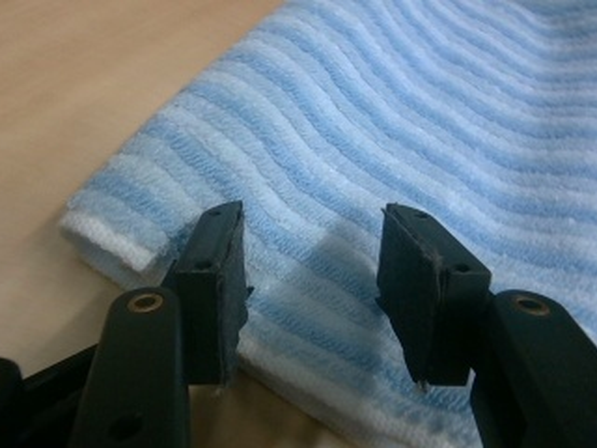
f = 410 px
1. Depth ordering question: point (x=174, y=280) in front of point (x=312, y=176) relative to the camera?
yes
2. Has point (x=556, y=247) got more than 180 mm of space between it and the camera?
no
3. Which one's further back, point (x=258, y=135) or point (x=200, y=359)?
point (x=258, y=135)
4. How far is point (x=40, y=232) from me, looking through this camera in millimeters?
about 98 mm
